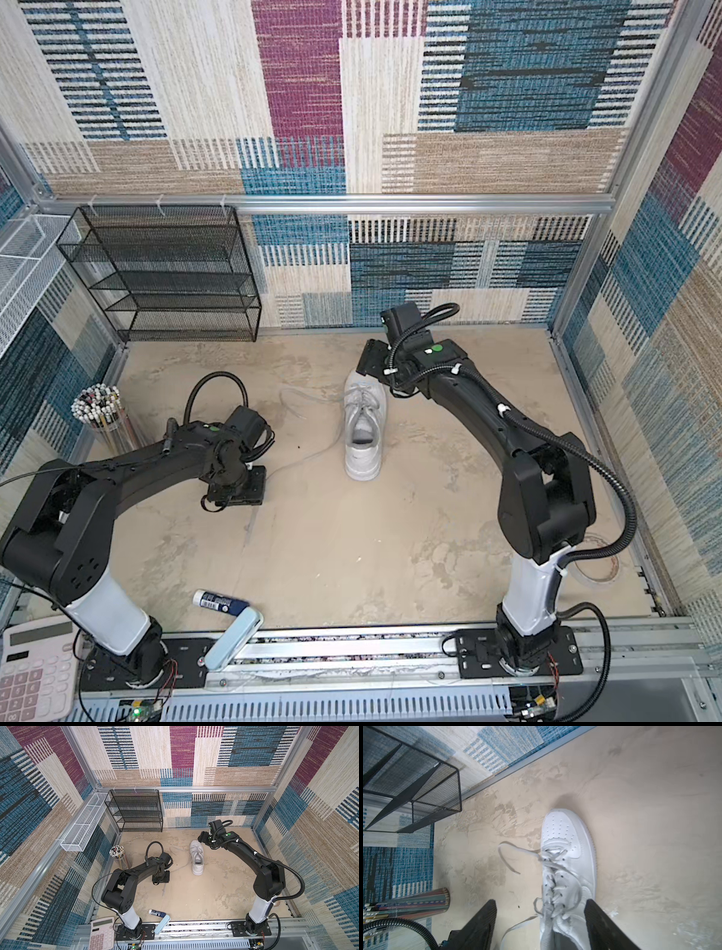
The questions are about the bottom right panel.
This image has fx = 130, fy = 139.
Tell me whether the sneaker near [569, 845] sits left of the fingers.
No.
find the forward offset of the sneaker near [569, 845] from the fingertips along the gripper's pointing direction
~12.1 centimeters.
